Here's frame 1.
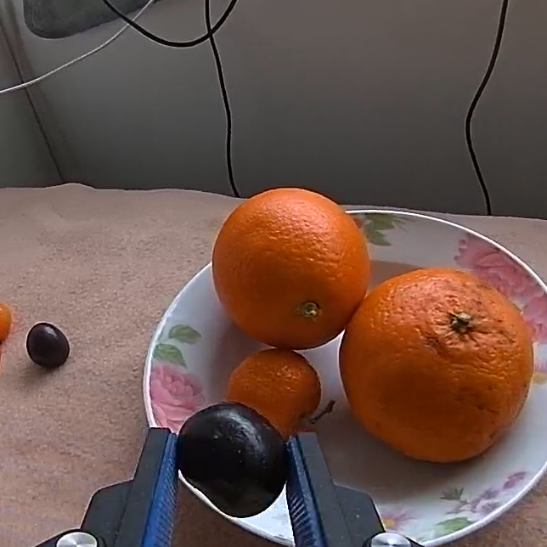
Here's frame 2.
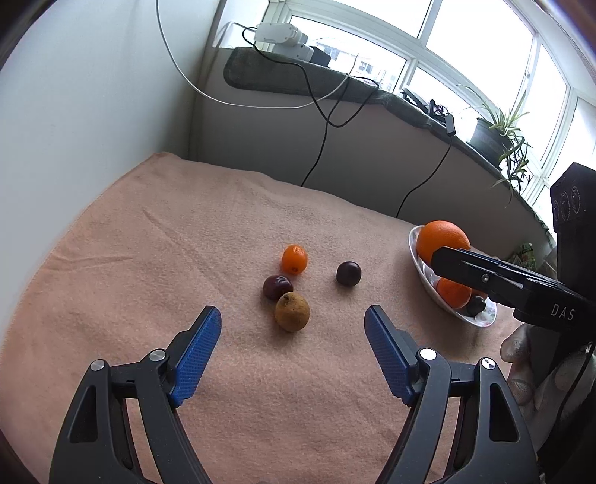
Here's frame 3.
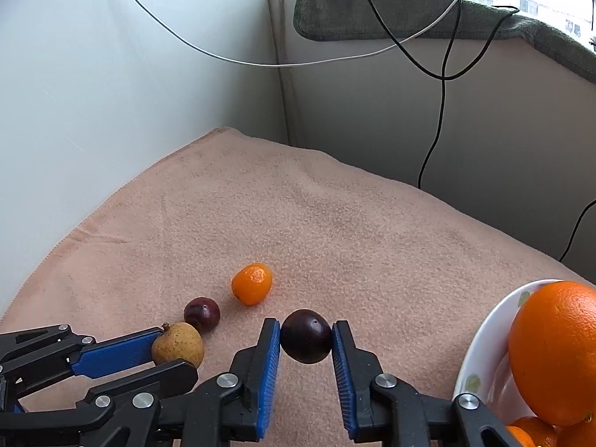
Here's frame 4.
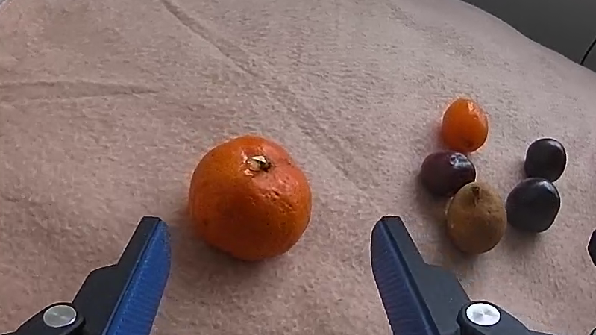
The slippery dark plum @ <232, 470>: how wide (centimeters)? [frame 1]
2.7

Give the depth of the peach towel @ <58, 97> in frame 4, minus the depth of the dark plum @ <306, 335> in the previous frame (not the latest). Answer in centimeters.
5.6

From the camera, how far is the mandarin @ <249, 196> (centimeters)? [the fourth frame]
13.3

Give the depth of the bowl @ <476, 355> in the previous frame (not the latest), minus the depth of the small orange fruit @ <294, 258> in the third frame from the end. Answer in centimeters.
-9.3

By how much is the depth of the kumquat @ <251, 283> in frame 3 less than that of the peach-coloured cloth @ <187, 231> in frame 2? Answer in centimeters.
3.8

